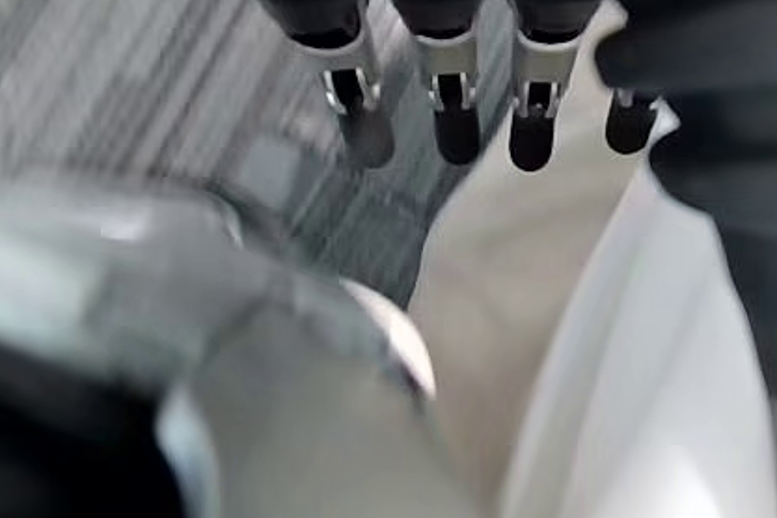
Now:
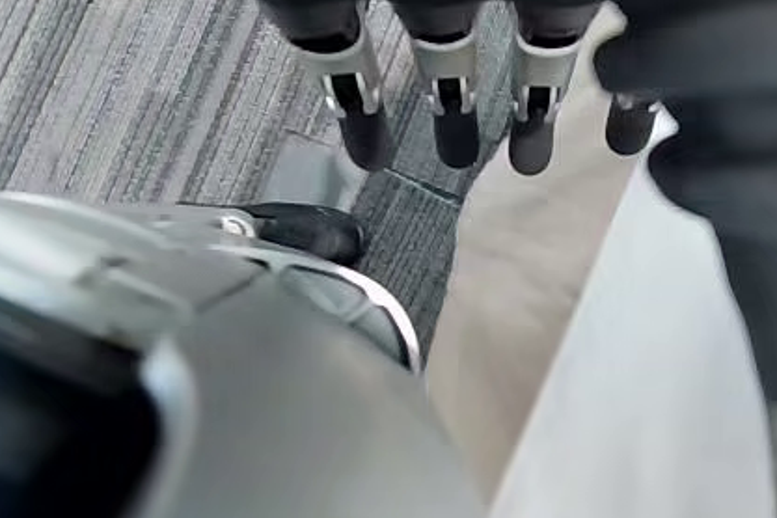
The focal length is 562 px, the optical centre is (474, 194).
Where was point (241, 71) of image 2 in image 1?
[216, 58]
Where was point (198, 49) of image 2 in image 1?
[173, 31]
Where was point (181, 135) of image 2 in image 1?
[146, 120]
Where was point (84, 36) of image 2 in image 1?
[53, 7]
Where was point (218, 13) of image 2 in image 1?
out of view
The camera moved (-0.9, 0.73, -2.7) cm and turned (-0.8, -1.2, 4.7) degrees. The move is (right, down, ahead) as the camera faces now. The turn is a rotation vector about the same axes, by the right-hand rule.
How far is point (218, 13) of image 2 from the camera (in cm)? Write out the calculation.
In image 1: out of view, so can't triangulate
Depth by eye ≈ 56.8 cm
